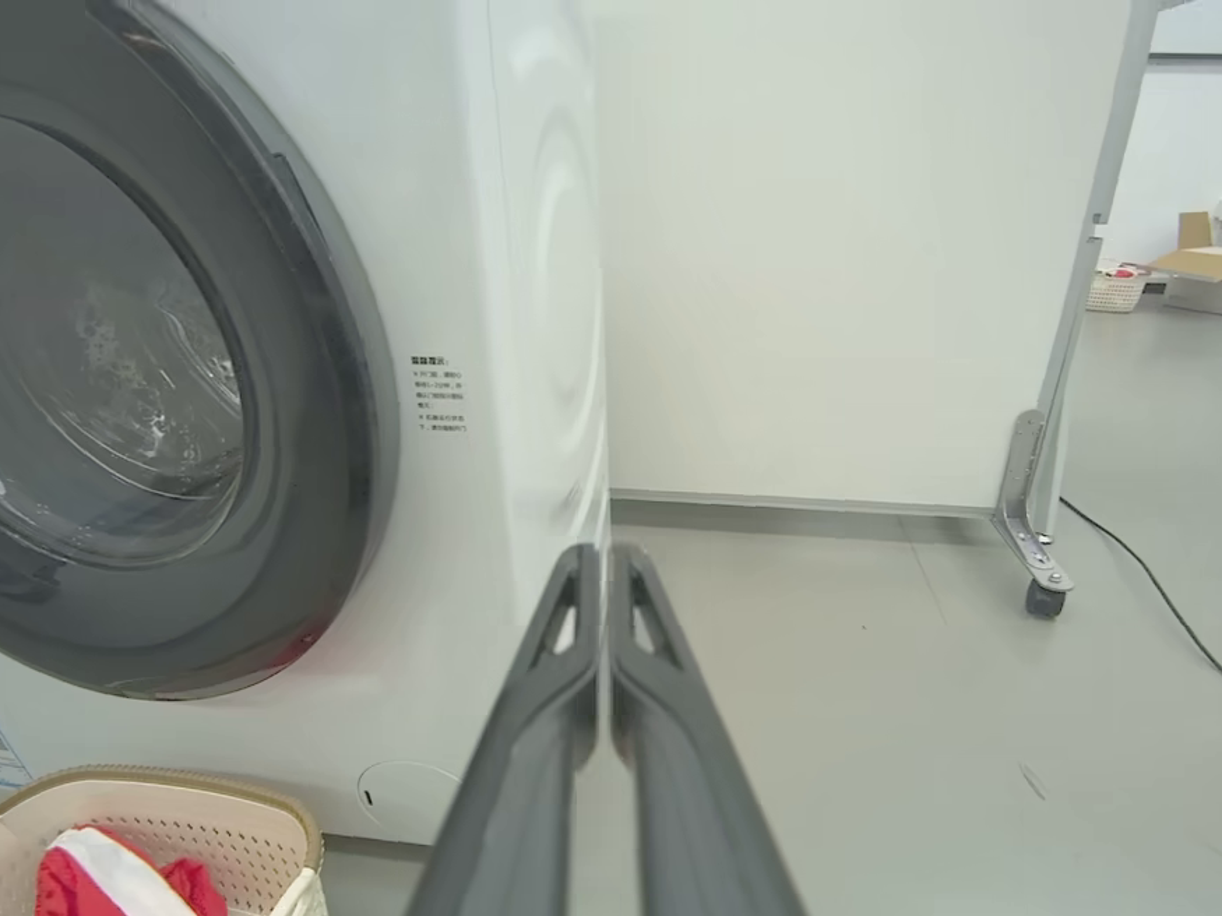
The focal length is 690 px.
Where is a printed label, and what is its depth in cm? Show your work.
Position in the image: (437, 374)
Edge pixels: (436, 356), (441, 432)
Span in the image = sqrt((441 - 436)^2 + (432 - 356)^2) = 76 px
True span ≈ 4.3 cm
Depth = focal length * true span / span in the image = 690 * 4.3 / 76 = 39.0 cm
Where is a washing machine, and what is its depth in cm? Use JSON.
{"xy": [133, 581], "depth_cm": 46.0}
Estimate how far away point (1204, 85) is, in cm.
233.9
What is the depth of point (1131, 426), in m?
1.423
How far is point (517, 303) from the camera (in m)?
0.403
